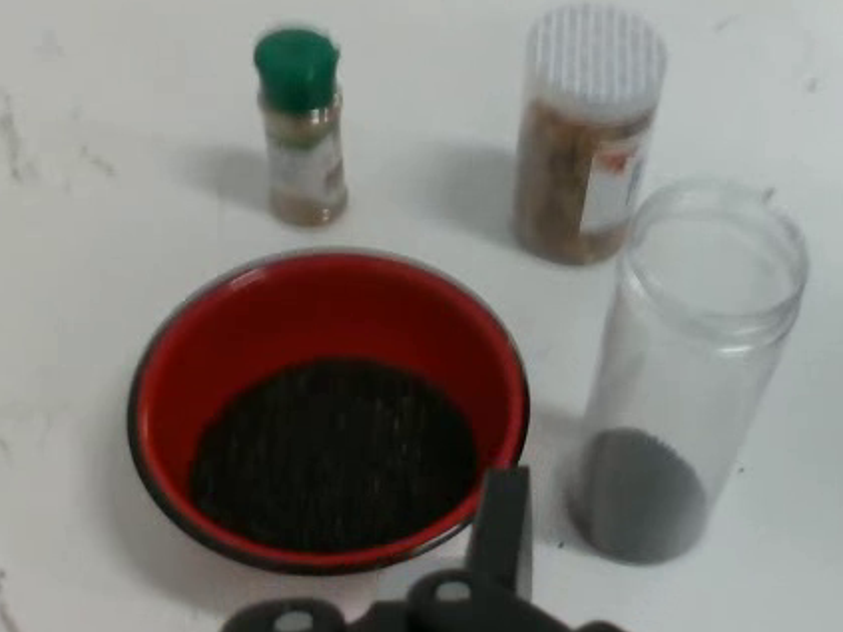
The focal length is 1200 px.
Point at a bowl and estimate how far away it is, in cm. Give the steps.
Position in the image: (327, 409)
Edge pixels: (128, 412), (529, 412)
Size in the image = 529 - 128 = 401 px
Physical size ~ 15.5 cm
Depth = focal length * physical size / size in the image = 1200 * 15.5 / 401 = 46.4 cm
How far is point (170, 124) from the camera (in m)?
0.638
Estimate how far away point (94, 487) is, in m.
0.510
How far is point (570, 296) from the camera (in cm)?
60.6
